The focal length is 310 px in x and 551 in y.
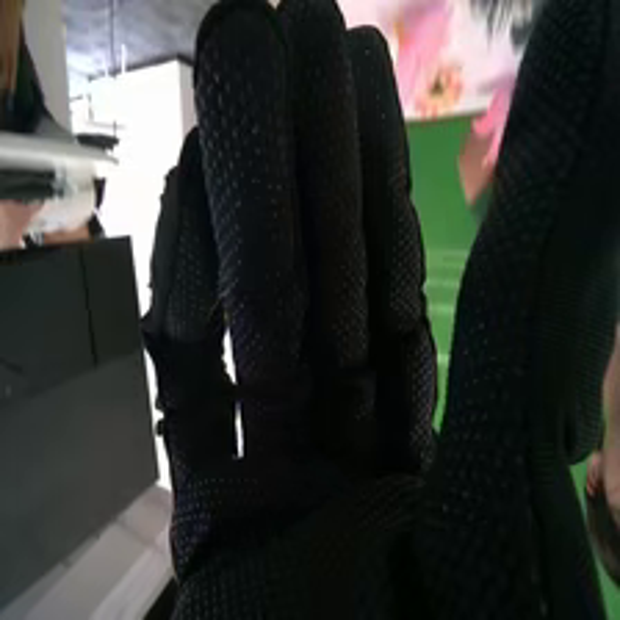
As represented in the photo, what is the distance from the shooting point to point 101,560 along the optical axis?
101.77 inches

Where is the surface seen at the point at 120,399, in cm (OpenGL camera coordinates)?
(-42.2, -11.4, -68.0)

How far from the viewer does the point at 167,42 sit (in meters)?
2.603

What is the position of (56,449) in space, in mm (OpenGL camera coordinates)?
(-480, -150, -580)

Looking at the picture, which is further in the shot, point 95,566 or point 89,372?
point 95,566

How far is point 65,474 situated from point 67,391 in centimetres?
9.2

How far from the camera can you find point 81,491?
24.51 inches

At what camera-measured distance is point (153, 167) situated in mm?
2894

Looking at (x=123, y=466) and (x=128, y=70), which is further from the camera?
(x=128, y=70)

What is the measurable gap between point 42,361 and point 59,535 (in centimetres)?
19.6

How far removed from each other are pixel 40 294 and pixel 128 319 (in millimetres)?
161

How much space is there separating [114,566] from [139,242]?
161.9cm

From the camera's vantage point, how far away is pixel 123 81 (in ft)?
9.543

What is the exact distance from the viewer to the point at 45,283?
1.821ft

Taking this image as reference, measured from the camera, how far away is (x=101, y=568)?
2525mm

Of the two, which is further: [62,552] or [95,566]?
[95,566]

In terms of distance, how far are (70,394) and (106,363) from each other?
0.230 feet

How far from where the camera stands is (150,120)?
2.860 meters

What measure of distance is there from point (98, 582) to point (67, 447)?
8.000 feet

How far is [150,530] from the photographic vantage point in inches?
112.81

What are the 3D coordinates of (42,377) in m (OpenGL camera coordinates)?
(-0.484, -0.070, -0.554)
